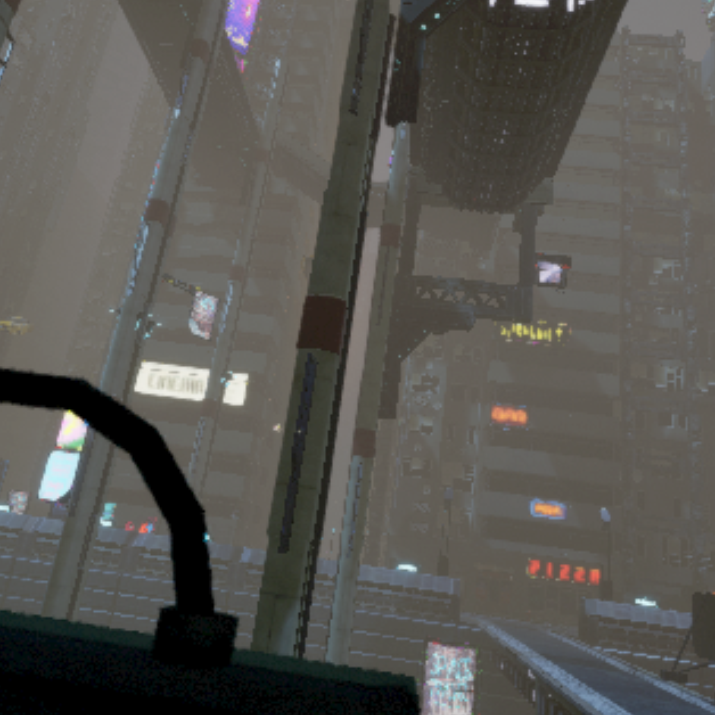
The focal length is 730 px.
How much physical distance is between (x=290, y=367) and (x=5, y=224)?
2928 centimetres

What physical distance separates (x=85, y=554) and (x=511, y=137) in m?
22.5

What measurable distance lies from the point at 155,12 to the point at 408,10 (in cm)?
2766

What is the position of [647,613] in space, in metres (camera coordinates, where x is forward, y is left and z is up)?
(40.09, -15.03, -12.98)

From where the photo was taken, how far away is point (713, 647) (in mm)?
26166

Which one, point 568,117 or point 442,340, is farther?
point 442,340

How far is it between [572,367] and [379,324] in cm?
2672

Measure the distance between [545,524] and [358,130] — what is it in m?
40.1

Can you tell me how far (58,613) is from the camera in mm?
28374

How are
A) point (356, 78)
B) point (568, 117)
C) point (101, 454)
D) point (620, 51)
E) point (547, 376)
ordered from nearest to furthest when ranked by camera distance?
point (356, 78) < point (568, 117) < point (101, 454) < point (547, 376) < point (620, 51)

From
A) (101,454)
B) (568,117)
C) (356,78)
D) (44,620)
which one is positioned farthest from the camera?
(101,454)

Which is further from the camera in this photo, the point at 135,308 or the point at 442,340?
the point at 442,340

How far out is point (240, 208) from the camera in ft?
193

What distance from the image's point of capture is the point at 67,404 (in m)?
0.57

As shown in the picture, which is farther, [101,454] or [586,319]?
[586,319]

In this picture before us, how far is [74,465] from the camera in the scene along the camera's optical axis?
30321 mm

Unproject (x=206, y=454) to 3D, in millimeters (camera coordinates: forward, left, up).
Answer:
(45618, 9279, -5645)

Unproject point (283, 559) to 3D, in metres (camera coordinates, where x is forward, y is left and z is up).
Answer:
(13.30, 1.30, -3.42)

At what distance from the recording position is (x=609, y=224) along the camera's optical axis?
54982 millimetres

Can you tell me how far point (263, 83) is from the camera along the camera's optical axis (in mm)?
63528

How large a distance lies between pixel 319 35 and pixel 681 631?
174 feet

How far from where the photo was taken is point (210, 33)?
35.0 m

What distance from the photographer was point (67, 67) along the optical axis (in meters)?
73.3
